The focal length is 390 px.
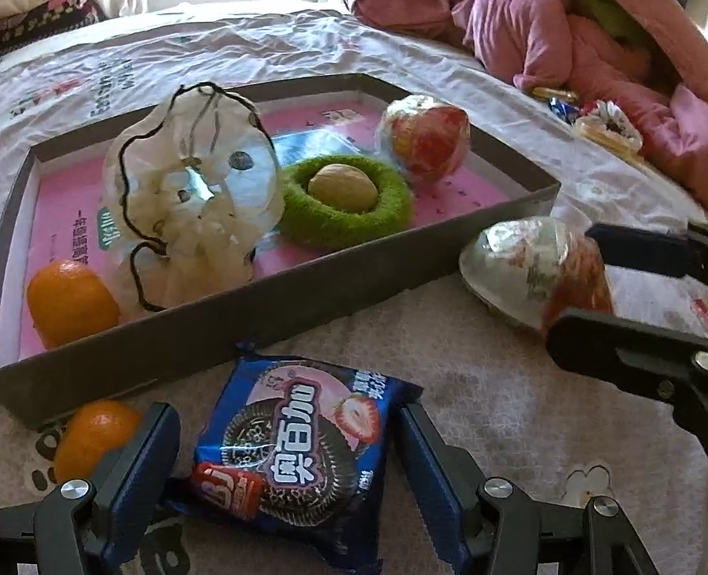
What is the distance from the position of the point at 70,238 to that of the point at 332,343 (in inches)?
6.38

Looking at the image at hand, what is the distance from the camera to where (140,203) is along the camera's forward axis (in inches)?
5.64

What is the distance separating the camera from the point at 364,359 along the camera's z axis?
0.147 m

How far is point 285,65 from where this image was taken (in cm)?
46.1

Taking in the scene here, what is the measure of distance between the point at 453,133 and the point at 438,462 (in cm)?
17.1

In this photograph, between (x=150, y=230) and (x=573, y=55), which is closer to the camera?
(x=150, y=230)

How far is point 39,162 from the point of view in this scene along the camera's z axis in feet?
0.720

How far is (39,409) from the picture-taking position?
4.11 inches

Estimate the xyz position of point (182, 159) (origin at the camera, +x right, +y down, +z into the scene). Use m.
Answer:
(-0.071, -0.056, 0.149)

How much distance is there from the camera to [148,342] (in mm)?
116

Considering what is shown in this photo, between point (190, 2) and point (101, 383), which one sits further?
point (190, 2)

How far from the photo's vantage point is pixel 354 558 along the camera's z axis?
85mm

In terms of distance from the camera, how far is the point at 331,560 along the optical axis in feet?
0.278

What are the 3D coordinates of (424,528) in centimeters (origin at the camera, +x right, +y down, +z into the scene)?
(2.5, 7.4, 10.5)

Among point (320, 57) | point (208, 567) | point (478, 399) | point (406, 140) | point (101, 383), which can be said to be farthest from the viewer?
point (320, 57)

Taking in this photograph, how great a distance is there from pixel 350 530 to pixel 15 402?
4.84 inches

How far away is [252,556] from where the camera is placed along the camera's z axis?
92 mm

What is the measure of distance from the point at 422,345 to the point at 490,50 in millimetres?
694

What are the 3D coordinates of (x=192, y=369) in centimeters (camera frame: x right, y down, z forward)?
(-5.9, 3.1, 13.5)

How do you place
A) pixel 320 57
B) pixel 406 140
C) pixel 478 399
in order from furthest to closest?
pixel 320 57 > pixel 406 140 > pixel 478 399

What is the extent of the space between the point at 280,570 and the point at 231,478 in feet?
0.115

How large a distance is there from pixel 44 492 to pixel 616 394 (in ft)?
0.771

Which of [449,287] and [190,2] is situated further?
[190,2]
